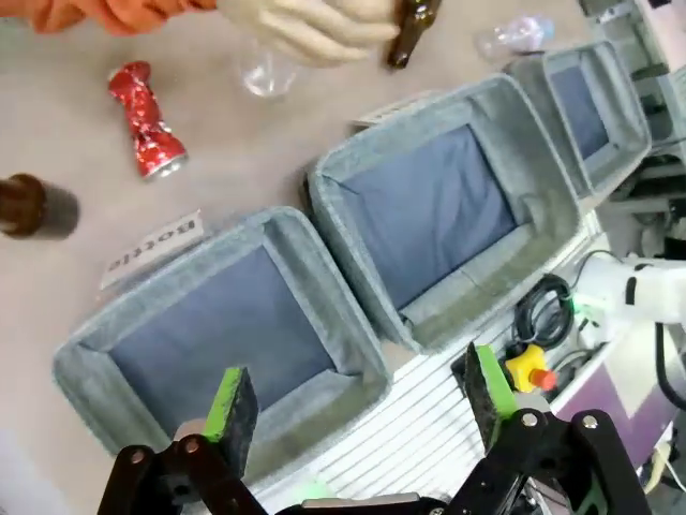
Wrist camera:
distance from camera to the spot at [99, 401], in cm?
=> 32.9 cm
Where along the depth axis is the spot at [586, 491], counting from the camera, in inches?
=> 2.9 in
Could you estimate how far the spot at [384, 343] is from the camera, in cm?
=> 46.2 cm
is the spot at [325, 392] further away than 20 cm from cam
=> Yes
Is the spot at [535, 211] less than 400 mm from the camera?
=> No
